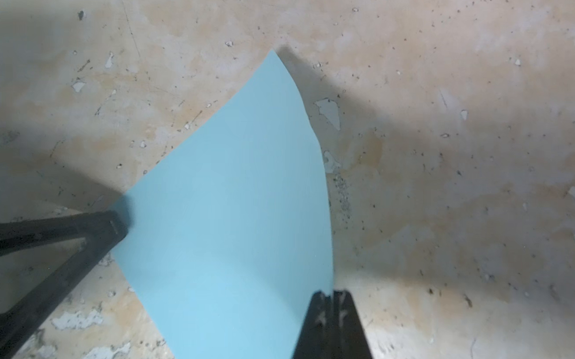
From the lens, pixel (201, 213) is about 18.0 cm away.
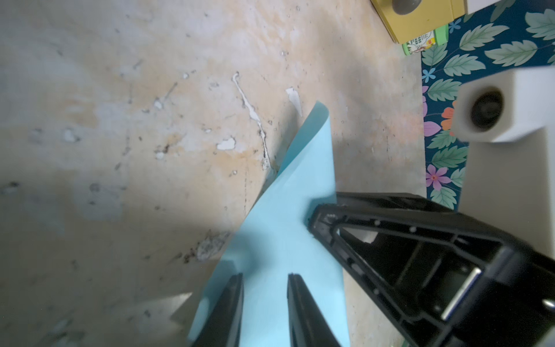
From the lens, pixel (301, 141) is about 12.4 cm away.
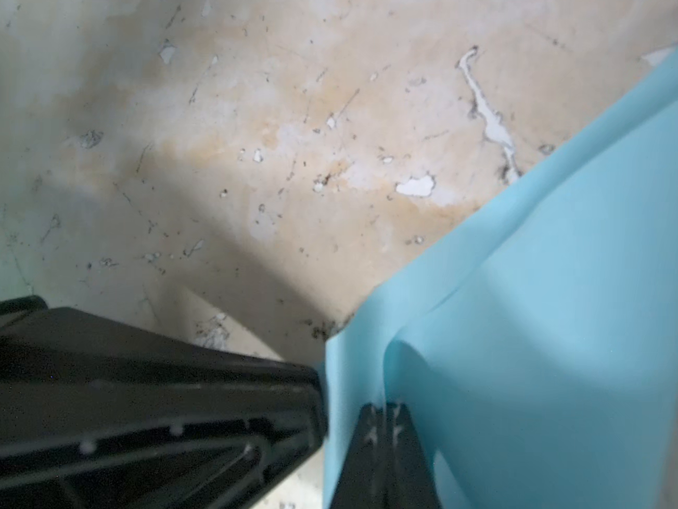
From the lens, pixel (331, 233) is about 10.7 cm away.
